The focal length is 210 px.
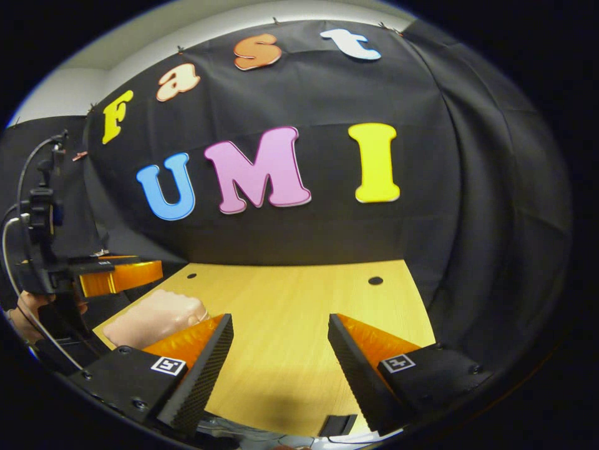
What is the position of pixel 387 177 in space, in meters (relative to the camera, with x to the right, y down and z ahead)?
(0.314, -0.189, 0.638)

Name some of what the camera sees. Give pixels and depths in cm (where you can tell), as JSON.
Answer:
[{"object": "table", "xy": [298, 325], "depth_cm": 52.6}, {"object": "closed suitcase", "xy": [155, 319]}]

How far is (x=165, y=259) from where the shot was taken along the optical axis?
94.8 centimetres

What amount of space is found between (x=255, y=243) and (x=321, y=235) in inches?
10.88

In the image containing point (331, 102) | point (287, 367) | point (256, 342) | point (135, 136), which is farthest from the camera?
point (135, 136)

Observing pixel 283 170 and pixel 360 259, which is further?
pixel 360 259

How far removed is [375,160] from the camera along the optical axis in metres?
0.620

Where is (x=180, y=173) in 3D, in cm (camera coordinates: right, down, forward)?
(-48.6, -25.0, 70.1)

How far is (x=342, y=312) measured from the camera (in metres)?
0.553

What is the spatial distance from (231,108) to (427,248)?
99.5cm

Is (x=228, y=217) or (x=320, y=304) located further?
(x=228, y=217)

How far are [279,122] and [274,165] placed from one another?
0.176m

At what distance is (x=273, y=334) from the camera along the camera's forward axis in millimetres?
495

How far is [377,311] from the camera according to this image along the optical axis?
52.4 centimetres

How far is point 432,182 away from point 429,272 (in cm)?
46.1

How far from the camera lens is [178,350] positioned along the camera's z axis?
3.02 inches

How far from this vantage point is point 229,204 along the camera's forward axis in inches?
29.14

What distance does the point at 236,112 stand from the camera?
58.9cm
